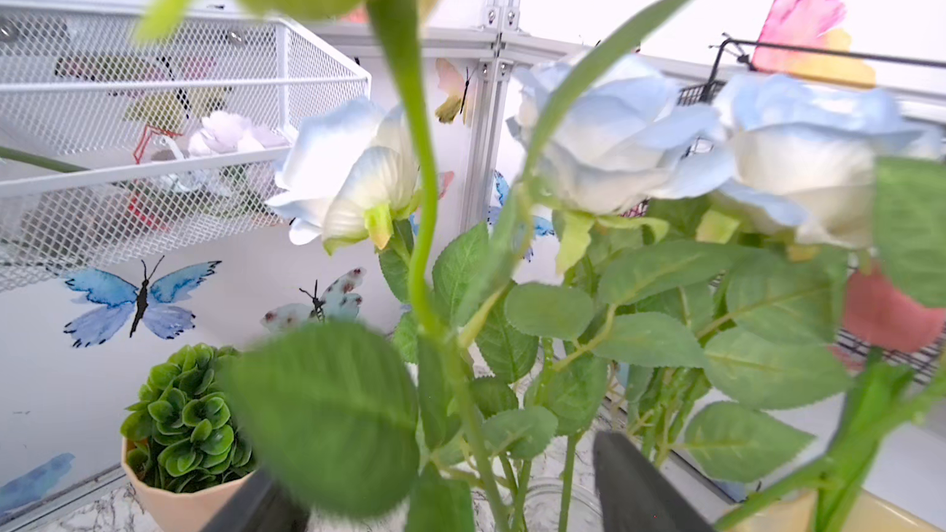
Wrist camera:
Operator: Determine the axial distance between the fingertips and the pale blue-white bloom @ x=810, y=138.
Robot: 0.070 metres
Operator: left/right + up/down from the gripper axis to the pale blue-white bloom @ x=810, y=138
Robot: right by 0.118 metres, up by 0.052 metres
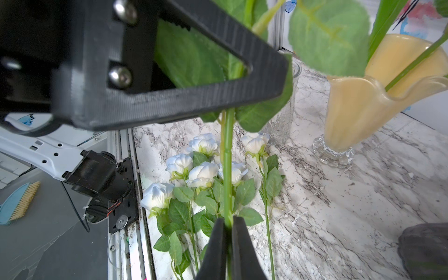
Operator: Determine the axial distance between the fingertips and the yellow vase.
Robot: 0.162 metres
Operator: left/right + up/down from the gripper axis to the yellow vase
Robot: right by 0.197 metres, up by 0.025 metres
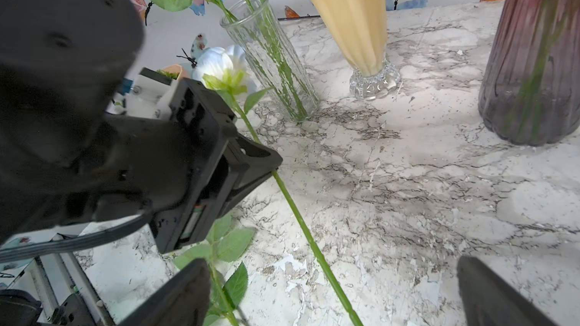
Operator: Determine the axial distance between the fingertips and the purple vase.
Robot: 0.183 metres
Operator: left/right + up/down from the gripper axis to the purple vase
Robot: right by 0.204 metres, up by 0.002 metres
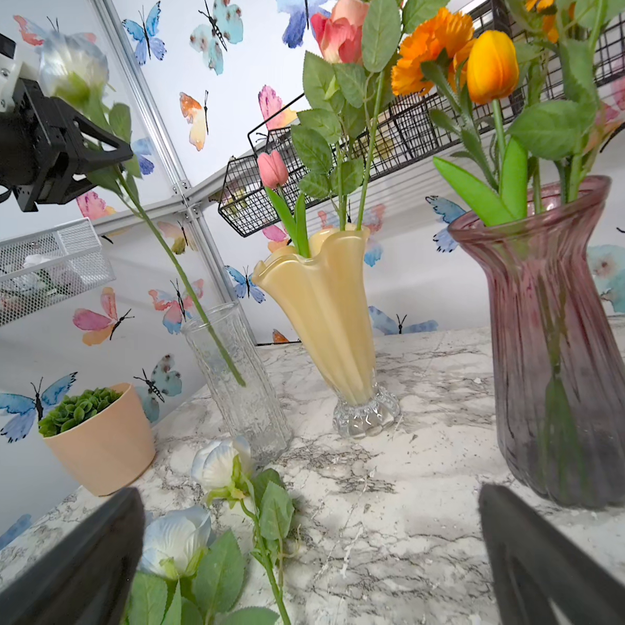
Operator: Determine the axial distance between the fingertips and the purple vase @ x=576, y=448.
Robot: 0.121 metres
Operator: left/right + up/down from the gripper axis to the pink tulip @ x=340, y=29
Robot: right by 0.032 metres, up by 0.164 metres
